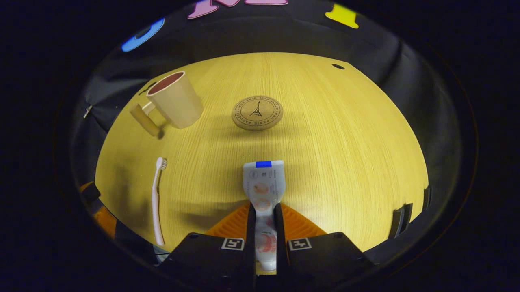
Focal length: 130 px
<question>If a sideways scanning beam hits the cup after the white toothpaste tube, is it travelling toward the left or right?</question>
<answer>left</answer>
<question>Which of the cup or the white toothpaste tube survives longer if the picture is cropped downward from its top?</question>
<answer>the white toothpaste tube</answer>
<question>When a scanner sweeps this picture from top to bottom, does it reach the white toothpaste tube earlier than the cup?</question>
<answer>no</answer>
<question>Suppose the cup leans over sideways onto the white toothpaste tube. Which side of the cup should be propped, left or right, camera's view?</question>
<answer>right</answer>
